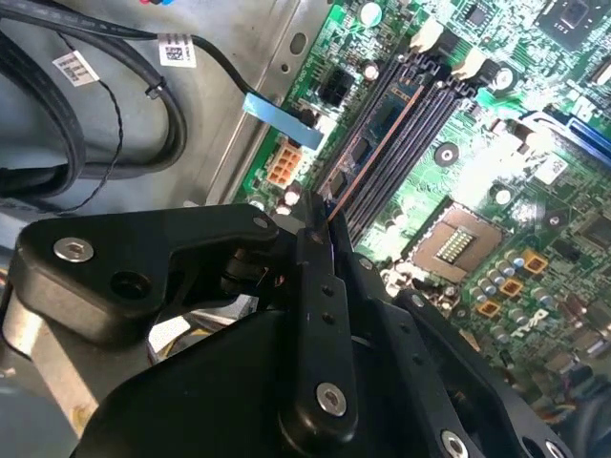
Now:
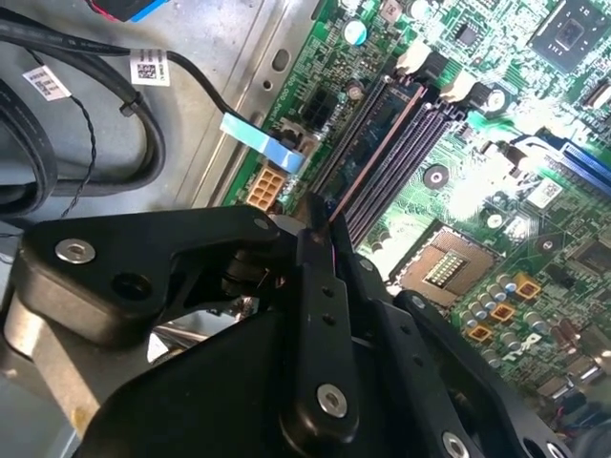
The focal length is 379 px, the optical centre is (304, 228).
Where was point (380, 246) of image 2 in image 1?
[393, 223]
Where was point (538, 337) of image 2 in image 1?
[545, 313]
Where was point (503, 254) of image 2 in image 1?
[511, 230]
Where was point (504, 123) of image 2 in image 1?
[511, 101]
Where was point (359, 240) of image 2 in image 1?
[373, 218]
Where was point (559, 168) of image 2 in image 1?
[565, 144]
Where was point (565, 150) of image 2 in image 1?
[571, 125]
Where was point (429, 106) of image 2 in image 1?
[440, 84]
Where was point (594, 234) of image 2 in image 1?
[598, 209]
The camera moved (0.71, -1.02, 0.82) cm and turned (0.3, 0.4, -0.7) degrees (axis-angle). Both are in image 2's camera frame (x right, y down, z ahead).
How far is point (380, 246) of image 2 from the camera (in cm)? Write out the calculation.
In image 1: (393, 223)
Lens distortion: small
With the camera's turn undone = (393, 223) rotated by (-0.3, -0.4, 0.7) degrees = (390, 226)
Disparity in y = 226 - 246 = -20 px
Pixels from centre = 226 - 228 = -2 px
Depth = (focal length * move down - pixels from centre * move ahead) / disparity = (379 * (-1.02) - (-2) * 0.82) / (-20) = (-386.58 - (-1.64)) / (-20) = -384.94 / (-20) = 19.2 cm
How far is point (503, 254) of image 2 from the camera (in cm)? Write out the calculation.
In image 1: (511, 230)
Lens distortion: small
With the camera's turn undone = (511, 230) rotated by (-0.3, -0.4, 0.7) degrees = (508, 234)
Disparity in y = 234 - 254 = -20 px
Pixels from centre = 234 - 228 = 6 px
Depth = (focal length * move down - pixels from centre * move ahead) / disparity = (379 * (-1.02) - 6 * 0.82) / (-20) = (-386.58 - 4.92) / (-20) = -391.5 / (-20) = 19.6 cm
